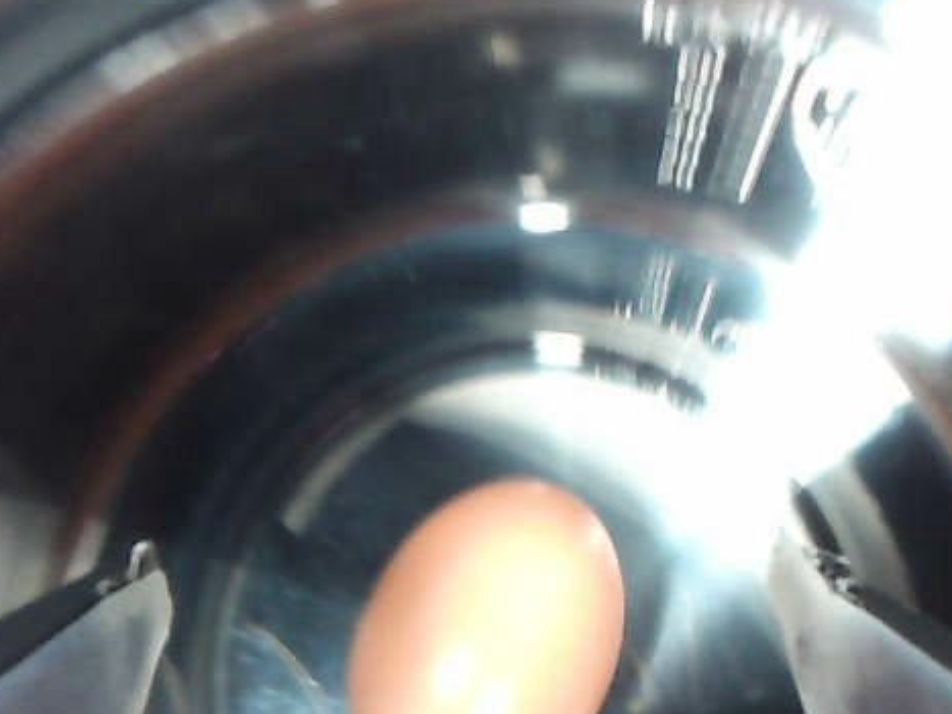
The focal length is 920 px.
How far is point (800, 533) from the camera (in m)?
0.204
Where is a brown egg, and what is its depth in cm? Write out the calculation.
Location: (488, 641)
Edge pixels: (374, 594), (598, 706)
Size in pixels = sqrt((598 - 374)^2 + (706 - 594)^2) = 250 px
Real size ≈ 4.1 cm
Distance from the camera = focal length * real size / size in pixels = 920 * 4.1 / 250 = 15.1 cm
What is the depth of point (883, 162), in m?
0.147
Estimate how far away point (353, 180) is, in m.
0.175
